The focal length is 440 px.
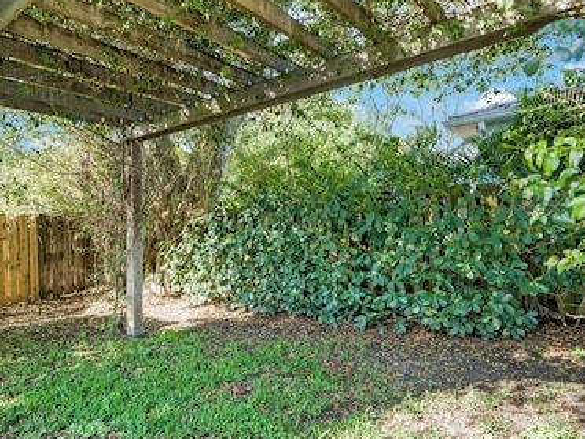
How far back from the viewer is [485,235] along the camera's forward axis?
14.2 feet

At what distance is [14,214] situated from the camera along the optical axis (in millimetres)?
6401

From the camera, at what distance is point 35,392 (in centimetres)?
295

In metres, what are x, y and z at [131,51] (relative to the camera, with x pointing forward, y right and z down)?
(3.42, -1.25, -1.29)

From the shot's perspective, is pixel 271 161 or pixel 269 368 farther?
pixel 271 161

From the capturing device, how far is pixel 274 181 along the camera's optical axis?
5.68 metres

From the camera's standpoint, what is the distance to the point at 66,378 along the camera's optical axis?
325 centimetres

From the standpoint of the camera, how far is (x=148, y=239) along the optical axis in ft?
21.9

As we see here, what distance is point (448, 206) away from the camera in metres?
4.50

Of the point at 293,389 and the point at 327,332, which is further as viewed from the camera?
the point at 327,332

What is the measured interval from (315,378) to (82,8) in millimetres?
2963

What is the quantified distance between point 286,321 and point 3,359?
2.94 meters

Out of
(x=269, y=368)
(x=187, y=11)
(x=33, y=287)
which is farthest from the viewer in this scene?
(x=33, y=287)

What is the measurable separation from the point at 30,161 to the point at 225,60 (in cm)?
367

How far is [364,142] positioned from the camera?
5669 mm

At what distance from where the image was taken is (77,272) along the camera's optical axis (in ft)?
23.3

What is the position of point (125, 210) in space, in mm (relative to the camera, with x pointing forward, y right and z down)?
(4774, -1871, -99)

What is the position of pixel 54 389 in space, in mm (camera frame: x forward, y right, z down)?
(3013, -1757, 1251)

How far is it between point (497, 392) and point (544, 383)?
43 cm

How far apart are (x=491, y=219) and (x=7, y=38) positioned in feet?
14.0

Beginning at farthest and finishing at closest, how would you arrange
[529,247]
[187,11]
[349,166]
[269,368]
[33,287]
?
[33,287] > [349,166] > [529,247] > [269,368] > [187,11]

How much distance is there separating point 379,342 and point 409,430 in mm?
1776

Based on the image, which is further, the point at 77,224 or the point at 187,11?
the point at 77,224
